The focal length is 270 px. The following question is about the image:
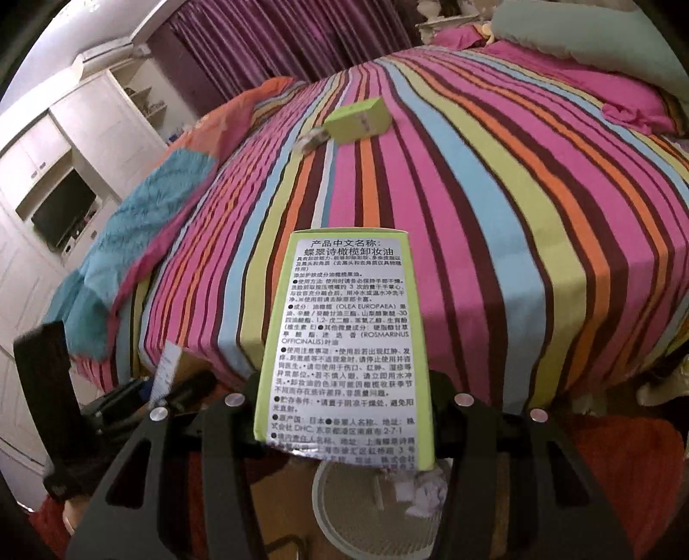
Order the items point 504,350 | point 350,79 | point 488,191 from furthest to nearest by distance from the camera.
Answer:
point 350,79, point 488,191, point 504,350

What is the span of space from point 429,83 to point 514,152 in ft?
1.23

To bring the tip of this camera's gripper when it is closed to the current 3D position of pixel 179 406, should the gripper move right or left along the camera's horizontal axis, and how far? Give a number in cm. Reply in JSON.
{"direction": "left", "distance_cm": 10.8}

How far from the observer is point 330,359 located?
0.253ft

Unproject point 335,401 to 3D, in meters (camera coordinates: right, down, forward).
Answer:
(-0.004, 0.033, 0.068)

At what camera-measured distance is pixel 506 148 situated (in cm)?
21.7

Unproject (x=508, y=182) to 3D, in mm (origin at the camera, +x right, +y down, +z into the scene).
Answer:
(140, -89, 190)

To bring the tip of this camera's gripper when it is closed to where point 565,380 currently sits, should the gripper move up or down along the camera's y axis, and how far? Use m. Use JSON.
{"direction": "down", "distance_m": 0.071}

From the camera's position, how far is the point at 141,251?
0.42 meters

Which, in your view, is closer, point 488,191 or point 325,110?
point 488,191

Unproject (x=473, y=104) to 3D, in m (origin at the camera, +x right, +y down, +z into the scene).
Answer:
(0.190, -0.273, 0.302)

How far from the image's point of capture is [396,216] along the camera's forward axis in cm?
22.5

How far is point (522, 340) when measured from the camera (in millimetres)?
159

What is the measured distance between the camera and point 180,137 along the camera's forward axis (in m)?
0.88

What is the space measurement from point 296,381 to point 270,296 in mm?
185

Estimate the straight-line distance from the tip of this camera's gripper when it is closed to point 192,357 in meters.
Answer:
0.12

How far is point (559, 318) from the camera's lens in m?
0.14

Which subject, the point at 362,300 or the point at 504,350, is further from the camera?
the point at 504,350

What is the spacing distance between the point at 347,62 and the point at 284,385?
2987mm

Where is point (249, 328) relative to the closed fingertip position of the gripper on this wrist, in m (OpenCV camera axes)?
(-0.098, 0.008, 0.113)

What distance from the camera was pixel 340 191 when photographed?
0.29 metres

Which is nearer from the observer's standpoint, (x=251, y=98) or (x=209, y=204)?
(x=209, y=204)

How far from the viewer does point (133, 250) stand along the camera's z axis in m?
0.41

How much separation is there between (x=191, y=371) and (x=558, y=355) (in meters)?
0.30

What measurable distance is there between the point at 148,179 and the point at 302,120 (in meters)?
0.46

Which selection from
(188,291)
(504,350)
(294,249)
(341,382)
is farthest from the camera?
(188,291)

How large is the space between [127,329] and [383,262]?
0.50 meters
